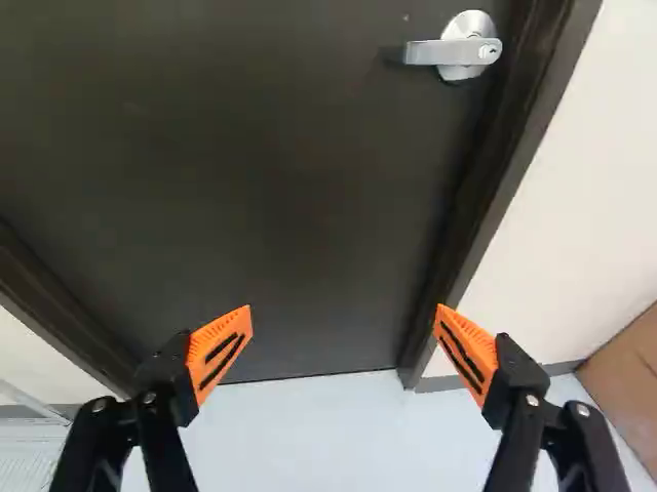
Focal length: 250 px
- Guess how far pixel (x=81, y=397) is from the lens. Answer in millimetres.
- Close to 773 millimetres.
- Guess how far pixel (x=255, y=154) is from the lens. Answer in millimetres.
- Close to 428 millimetres.
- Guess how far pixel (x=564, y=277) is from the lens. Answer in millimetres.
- Close to 607 millimetres.
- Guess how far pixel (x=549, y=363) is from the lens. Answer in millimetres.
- Close to 882 millimetres.
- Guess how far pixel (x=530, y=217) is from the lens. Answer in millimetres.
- Close to 507 millimetres.
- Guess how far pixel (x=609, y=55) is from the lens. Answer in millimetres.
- Close to 326 millimetres.
